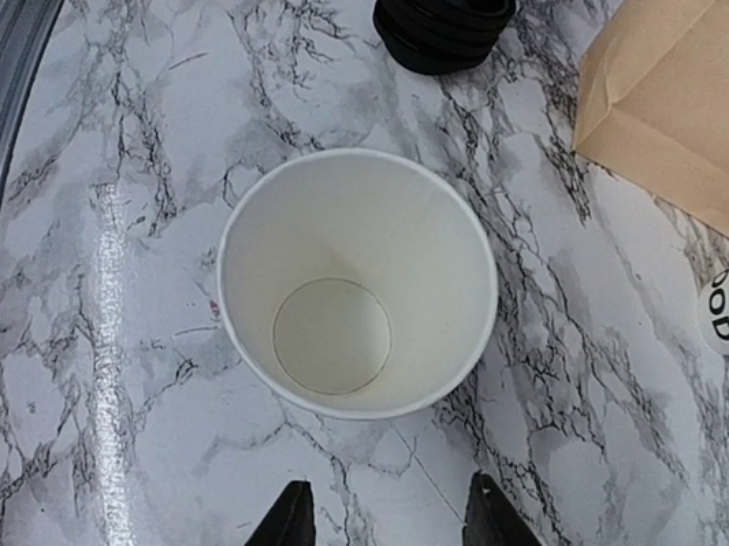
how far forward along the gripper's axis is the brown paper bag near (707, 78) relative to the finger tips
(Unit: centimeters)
18.1 centimeters
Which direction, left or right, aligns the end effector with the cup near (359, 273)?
Left
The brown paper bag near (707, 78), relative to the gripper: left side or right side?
Right
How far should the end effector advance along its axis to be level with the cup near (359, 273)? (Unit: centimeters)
14.7 centimeters
